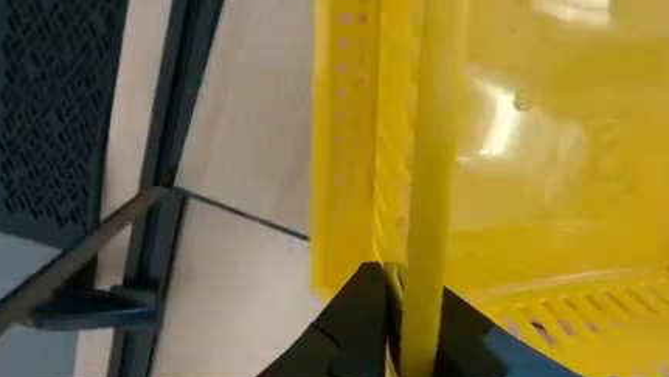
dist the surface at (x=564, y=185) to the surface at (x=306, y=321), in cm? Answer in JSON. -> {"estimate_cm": 16.3}
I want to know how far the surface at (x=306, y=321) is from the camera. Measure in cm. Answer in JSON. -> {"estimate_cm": 27.9}
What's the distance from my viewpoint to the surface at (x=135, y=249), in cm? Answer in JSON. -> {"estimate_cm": 25.3}
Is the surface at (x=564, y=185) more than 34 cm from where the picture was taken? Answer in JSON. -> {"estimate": false}
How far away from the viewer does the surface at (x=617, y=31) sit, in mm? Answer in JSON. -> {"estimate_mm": 159}
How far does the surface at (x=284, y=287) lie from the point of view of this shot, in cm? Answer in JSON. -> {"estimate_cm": 27.3}
